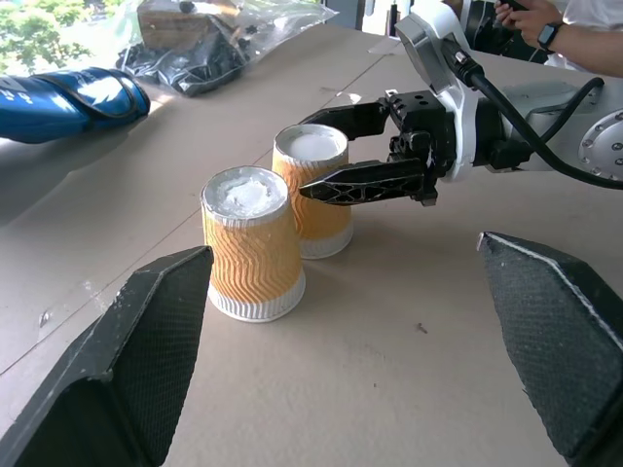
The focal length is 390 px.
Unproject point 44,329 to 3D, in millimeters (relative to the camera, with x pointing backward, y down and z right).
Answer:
(-248, 61, -177)

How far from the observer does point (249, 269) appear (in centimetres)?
23.5

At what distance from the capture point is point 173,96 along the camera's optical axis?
1.657ft

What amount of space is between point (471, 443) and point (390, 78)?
1.600ft

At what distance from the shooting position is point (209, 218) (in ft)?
0.720

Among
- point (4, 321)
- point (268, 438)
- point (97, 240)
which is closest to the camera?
point (268, 438)

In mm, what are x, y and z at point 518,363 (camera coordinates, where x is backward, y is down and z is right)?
(-85, 28, 46)

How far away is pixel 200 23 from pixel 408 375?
52.2cm

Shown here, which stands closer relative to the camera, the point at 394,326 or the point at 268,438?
the point at 268,438

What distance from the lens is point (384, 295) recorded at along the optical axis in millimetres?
275

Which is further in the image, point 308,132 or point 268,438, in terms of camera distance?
point 308,132

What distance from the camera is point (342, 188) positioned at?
0.244 m

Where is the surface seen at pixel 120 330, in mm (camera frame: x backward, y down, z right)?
(-62, 15, -31)

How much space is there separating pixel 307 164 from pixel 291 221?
0.041 metres

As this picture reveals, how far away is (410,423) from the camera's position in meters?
0.211

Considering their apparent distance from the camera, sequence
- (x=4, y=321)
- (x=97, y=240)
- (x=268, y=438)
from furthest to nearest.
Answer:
(x=97, y=240) > (x=4, y=321) > (x=268, y=438)

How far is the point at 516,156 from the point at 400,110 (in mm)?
80

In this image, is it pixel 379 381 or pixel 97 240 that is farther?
pixel 97 240

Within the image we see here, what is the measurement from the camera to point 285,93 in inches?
20.18

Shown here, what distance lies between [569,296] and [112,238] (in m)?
0.324

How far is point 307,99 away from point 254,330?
1.140 feet

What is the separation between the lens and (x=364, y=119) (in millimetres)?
299

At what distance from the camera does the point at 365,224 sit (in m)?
0.329
